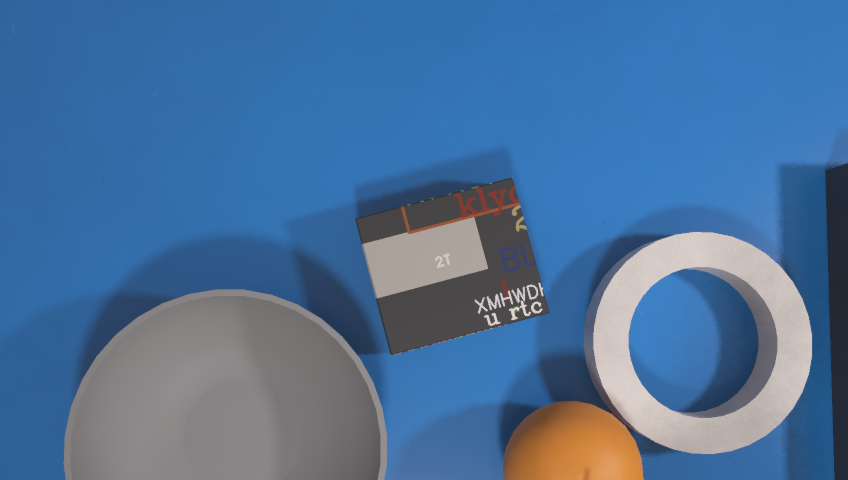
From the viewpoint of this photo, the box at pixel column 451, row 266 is 44.0 cm away.
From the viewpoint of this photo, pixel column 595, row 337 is 44.5 cm away.
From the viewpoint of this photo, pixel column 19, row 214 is 46.6 cm away.
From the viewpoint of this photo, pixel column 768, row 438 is 46.7 cm away.
